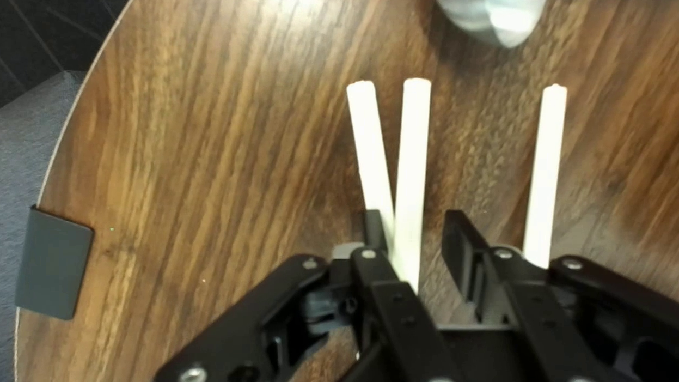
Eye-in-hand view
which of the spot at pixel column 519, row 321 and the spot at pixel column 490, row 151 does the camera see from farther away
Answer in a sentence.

When the spot at pixel column 519, row 321 and the spot at pixel column 490, row 151 are compared by camera distance, the farther is the spot at pixel column 490, row 151.

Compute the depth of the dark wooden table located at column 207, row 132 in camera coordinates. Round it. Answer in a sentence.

From where the picture was taken, the dark wooden table located at column 207, row 132 is about 16 cm away.

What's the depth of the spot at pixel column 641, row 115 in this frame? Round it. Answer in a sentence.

Looking through the camera, the spot at pixel column 641, row 115 is about 17 cm away.

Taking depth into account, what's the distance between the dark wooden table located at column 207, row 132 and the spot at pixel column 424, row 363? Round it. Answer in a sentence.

The straight-line distance between the dark wooden table located at column 207, row 132 and the spot at pixel column 424, row 363 is 13 cm.

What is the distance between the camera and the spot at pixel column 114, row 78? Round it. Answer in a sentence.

Relative to the camera, the spot at pixel column 114, row 78 sits at a depth of 16 cm.

